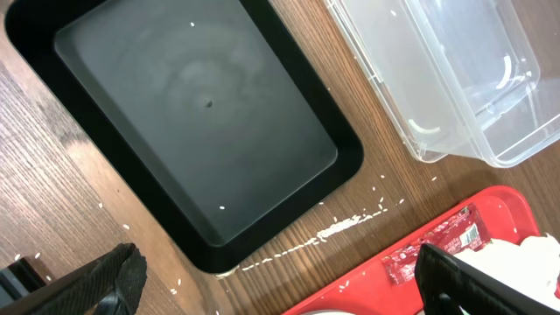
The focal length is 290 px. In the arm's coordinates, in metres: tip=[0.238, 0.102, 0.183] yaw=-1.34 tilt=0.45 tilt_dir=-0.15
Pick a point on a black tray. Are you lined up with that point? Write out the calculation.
Black tray: at (181, 78)
Spot straight below the gripper: (245, 183)
Offset right in the picture ≈ -0.062 m
Offset up in the picture ≈ 0.102 m
Picture right, in the arm's axes = (cos(yaw), sin(yaw)) = (cos(-1.34), sin(-1.34)) = (0.229, -0.973)
Picture up, in the arm's axes = (-sin(yaw), cos(yaw)) = (0.973, 0.229)
Move = offset right · picture right + offset up · picture up = -0.062 · (0.229, -0.973) + 0.102 · (0.973, 0.229) = (0.085, 0.084) m
New position = tip + move = (0.238, 0.102) + (0.085, 0.084) = (0.323, 0.186) m
Length of the move = √(0.085² + 0.084²) = 0.120 m
Lined up (within 0.02 m)? 0.120 ≥ 0.02, so no
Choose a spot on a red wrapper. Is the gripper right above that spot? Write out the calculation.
Red wrapper: at (459, 234)
Spot straight below the gripper: (245, 183)
Offset right in the picture ≈ 0.250 m
Offset up in the picture ≈ -0.063 m
Picture right, in the arm's axes = (cos(yaw), sin(yaw)) = (cos(-1.34), sin(-1.34)) = (0.229, -0.973)
Picture up, in the arm's axes = (-sin(yaw), cos(yaw)) = (0.973, 0.229)
Move = offset right · picture right + offset up · picture up = 0.250 · (0.229, -0.973) + (-0.063) · (0.973, 0.229) = (-0.004, -0.258) m
New position = tip + move = (0.238, 0.102) + (-0.004, -0.258) = (0.234, -0.156) m
Length of the move = √((-0.004)² + (-0.258)²) = 0.258 m
Lined up (within 0.02 m)? 0.258 ≥ 0.02, so no
